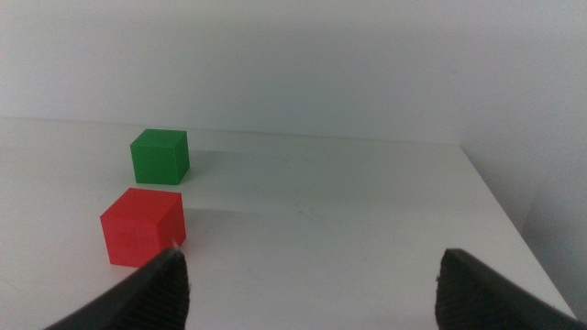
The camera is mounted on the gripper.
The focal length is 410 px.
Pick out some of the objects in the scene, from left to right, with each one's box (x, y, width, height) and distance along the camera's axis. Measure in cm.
- red cube: [100, 188, 86, 80], 34.5 cm
- green cube: [130, 129, 60, 56], 48.5 cm

